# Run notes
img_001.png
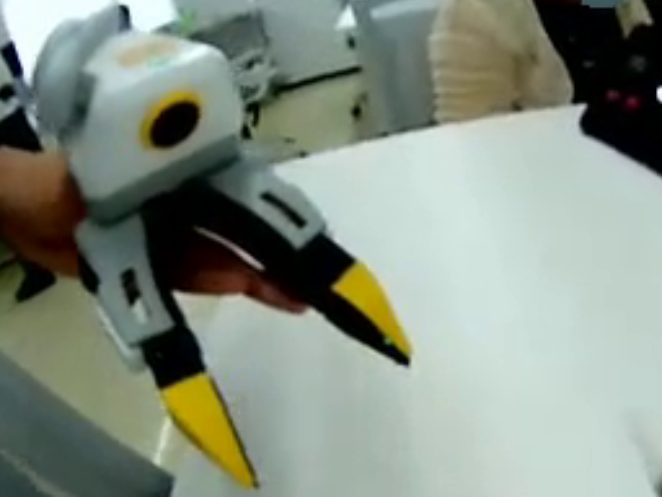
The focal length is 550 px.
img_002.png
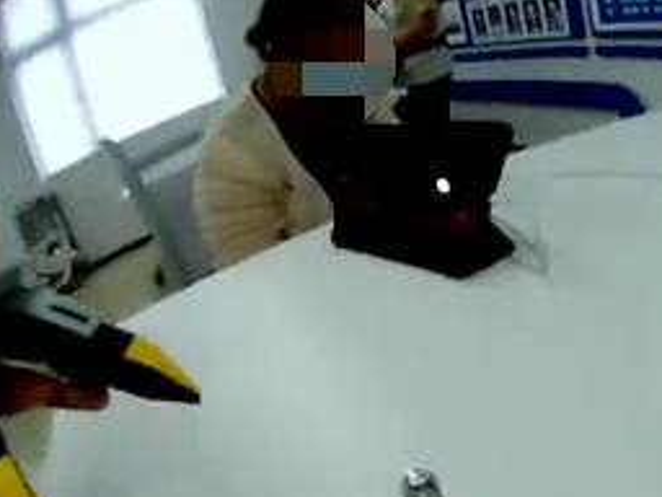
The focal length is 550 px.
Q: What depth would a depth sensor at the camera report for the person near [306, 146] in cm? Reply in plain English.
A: 88.3 centimeters.
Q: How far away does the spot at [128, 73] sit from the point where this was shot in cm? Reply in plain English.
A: Approximately 396.7 centimeters.
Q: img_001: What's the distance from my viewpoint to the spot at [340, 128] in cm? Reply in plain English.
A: The camera is 322.9 centimeters from the spot at [340, 128].
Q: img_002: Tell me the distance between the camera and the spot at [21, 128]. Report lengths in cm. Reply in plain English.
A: 378.8 centimeters.
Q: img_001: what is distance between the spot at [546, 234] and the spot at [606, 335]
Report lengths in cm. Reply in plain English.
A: About 12.4 centimeters apart.
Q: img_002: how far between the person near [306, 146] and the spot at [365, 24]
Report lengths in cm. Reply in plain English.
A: The distance is about 25.2 centimeters.
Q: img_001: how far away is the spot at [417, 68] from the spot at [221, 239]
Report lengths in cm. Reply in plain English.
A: Straight line: 92.8 centimeters.
